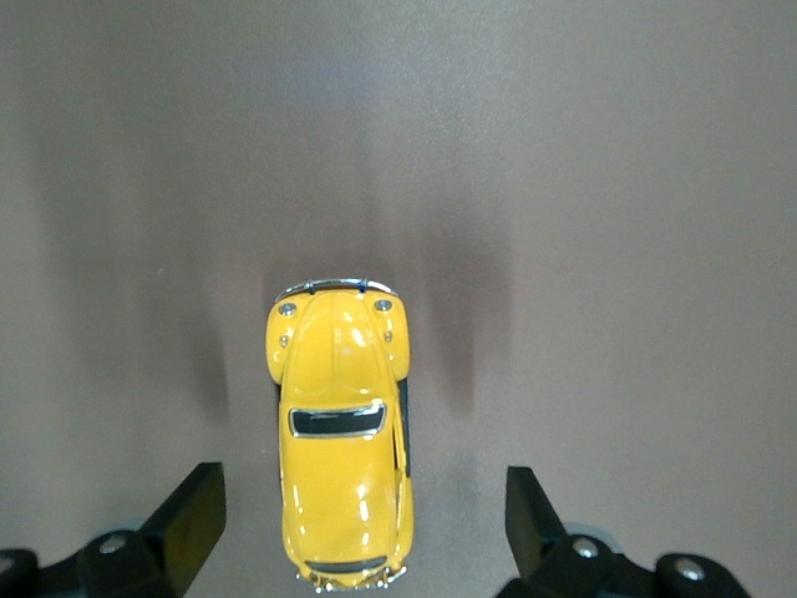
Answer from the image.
Q1. Give the lateral move that would center the gripper on the car seen at (x=340, y=437).
A1. Left: 0.7 centimeters.

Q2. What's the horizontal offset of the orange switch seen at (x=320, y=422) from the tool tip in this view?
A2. No orange switch visible.

